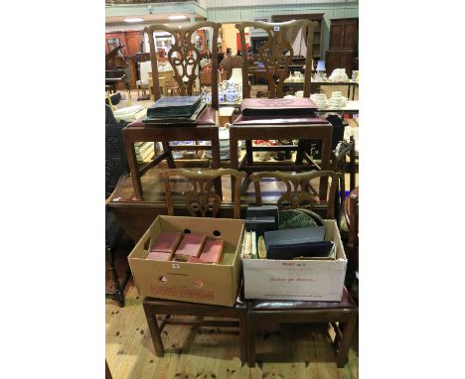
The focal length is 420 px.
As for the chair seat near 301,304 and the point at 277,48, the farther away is the point at 277,48.
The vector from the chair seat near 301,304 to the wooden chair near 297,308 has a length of 0.1 ft.
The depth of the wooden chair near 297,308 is 6.6 ft.
